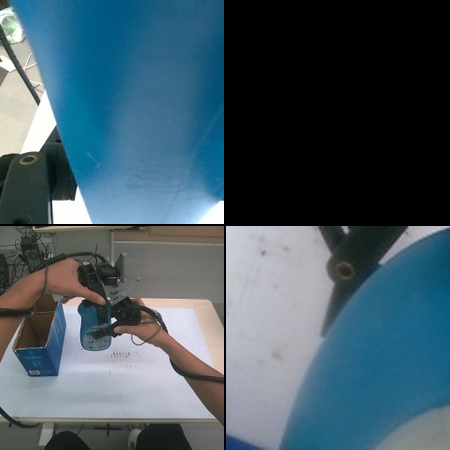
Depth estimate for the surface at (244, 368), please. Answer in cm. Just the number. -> 38.2
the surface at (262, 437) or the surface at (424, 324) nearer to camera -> surface at (424, 324)
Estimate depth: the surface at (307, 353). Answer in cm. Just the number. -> 37.3
